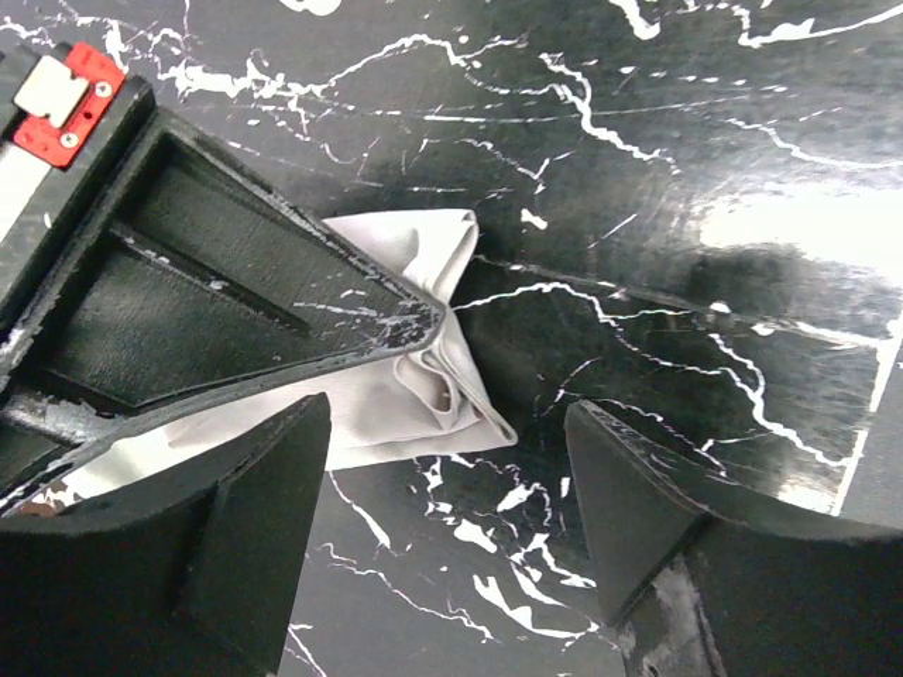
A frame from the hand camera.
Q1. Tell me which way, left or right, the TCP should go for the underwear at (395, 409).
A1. Left, that's it.

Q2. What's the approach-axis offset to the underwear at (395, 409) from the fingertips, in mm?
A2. 16 mm in the pointing direction.

